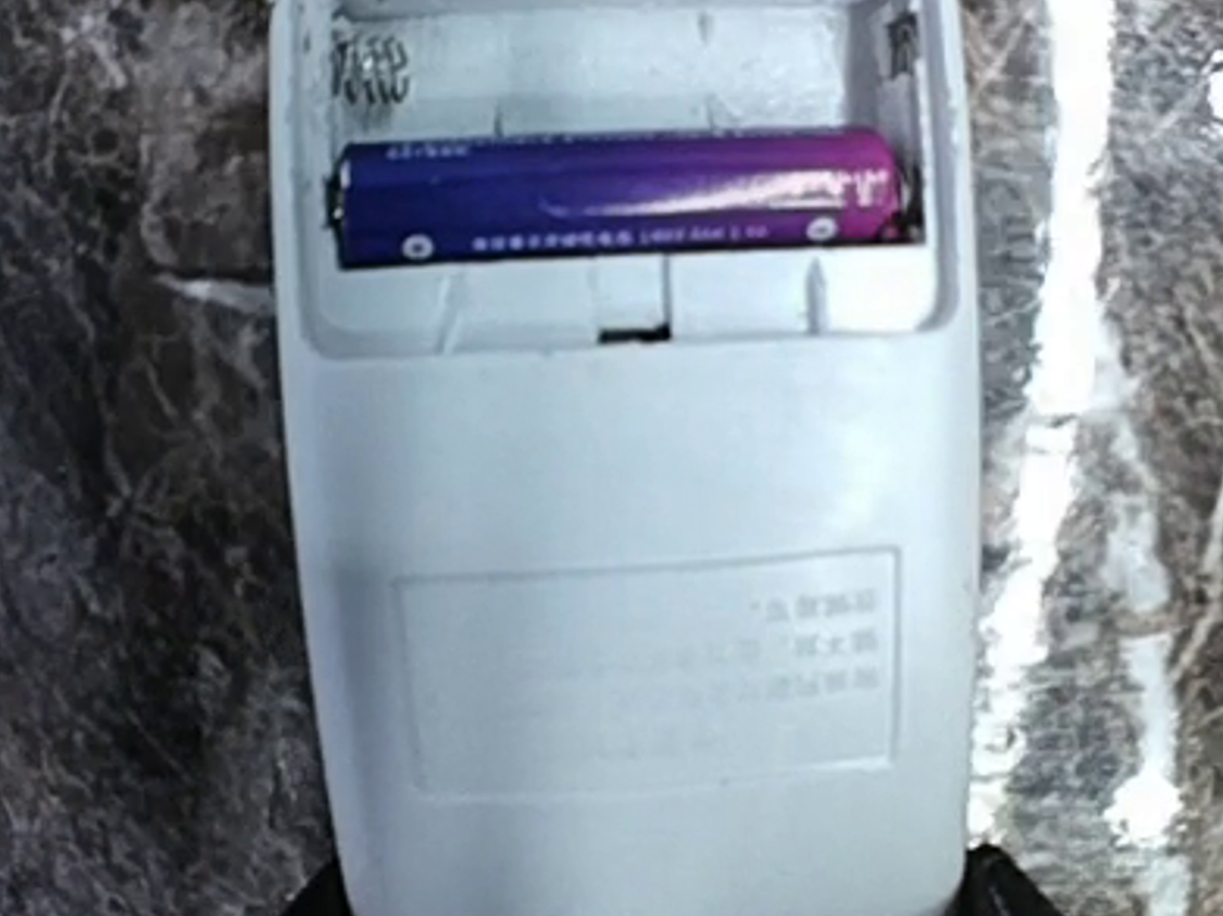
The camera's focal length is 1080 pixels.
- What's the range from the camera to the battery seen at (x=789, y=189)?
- Roughly 8.1 cm
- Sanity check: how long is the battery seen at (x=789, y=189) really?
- Roughly 4.4 cm
